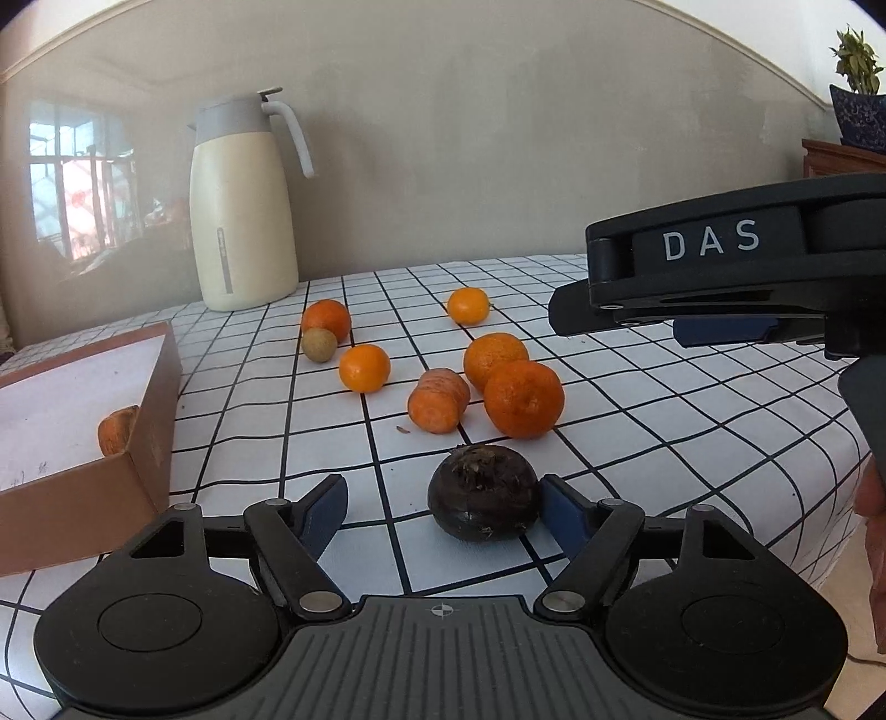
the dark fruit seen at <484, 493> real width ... 4 cm
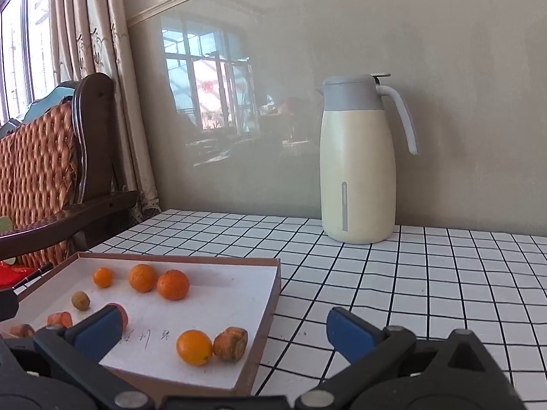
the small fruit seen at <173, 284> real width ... 4 cm
